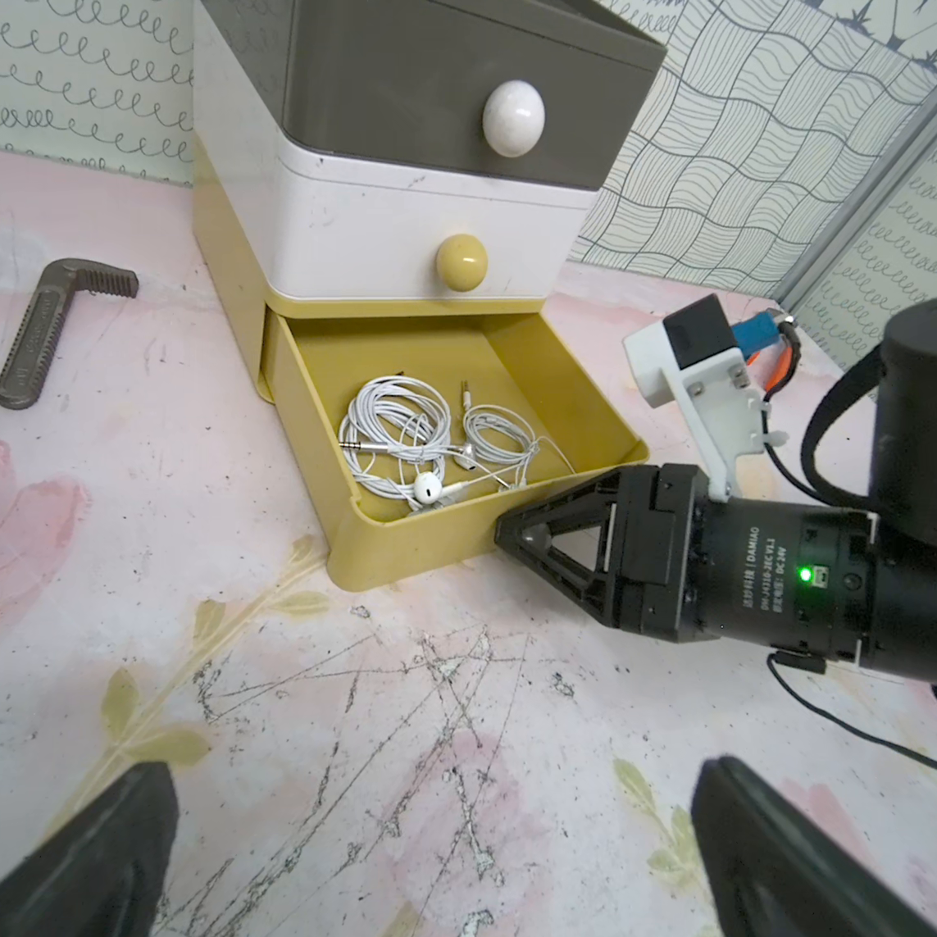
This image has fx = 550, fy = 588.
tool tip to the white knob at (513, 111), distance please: Around 25 cm, I'd say.
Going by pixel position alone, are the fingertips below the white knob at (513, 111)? Yes.
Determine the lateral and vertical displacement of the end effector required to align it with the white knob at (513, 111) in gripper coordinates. Shift 4 cm to the right and 11 cm up.
